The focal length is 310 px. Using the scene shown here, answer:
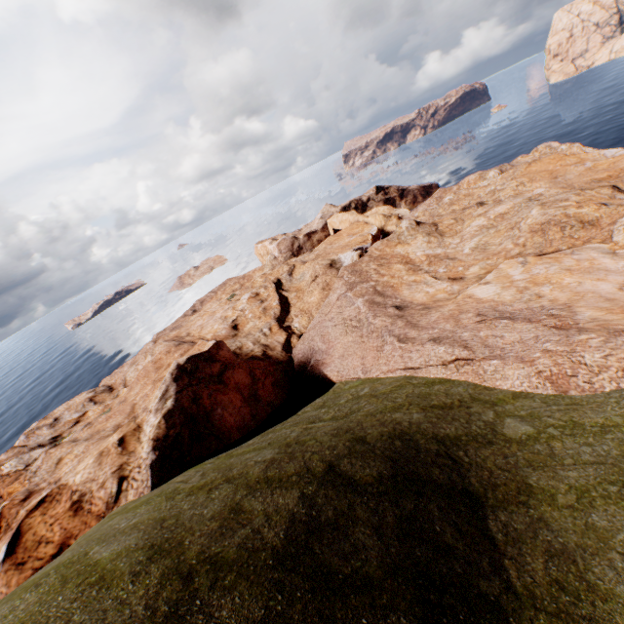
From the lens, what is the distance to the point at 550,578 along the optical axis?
7.77 meters

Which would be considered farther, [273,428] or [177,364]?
[177,364]

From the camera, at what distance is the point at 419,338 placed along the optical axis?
22859 millimetres

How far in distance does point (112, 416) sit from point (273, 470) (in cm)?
2008

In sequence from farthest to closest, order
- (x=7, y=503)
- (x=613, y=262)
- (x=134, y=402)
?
(x=134, y=402) > (x=613, y=262) > (x=7, y=503)

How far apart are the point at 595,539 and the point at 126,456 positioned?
738 inches

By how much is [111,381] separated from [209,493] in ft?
143

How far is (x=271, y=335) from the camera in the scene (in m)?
38.6

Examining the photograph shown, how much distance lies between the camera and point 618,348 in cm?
1470

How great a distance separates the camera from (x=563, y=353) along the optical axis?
15.9 metres

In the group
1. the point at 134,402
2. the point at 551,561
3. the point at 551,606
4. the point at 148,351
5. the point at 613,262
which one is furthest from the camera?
the point at 148,351

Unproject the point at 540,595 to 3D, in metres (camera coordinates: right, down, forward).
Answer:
(5.46, 6.76, 7.45)

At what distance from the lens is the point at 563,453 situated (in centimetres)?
1173

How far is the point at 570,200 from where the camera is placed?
2780 cm

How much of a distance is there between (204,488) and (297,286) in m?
40.4

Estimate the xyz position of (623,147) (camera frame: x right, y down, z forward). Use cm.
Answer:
(6056, -3194, 6066)

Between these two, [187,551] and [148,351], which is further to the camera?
[148,351]

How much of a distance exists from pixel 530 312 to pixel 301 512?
18.8m

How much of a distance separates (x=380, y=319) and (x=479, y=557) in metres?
20.1

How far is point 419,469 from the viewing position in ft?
36.5

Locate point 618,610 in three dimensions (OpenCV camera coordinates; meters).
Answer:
(6.94, 6.76, 7.06)

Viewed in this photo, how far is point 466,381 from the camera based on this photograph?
1862 centimetres

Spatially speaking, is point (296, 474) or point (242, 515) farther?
point (296, 474)
